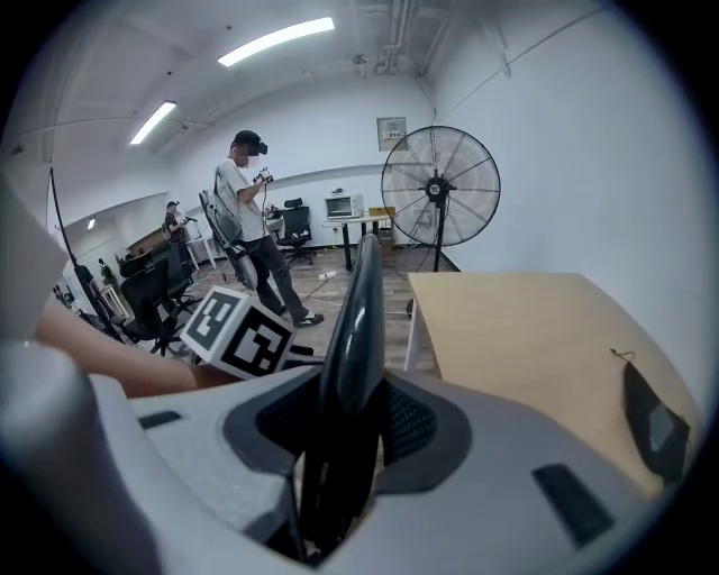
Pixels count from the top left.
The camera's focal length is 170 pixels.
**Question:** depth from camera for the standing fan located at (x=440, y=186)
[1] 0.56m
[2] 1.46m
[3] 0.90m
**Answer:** 3

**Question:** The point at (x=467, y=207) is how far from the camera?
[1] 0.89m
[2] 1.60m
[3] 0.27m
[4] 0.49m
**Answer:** 1

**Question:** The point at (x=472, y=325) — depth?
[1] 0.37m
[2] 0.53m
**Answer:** 1

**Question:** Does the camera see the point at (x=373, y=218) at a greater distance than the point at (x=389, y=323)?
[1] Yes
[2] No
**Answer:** 1

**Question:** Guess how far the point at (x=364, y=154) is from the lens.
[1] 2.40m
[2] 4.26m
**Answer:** 1

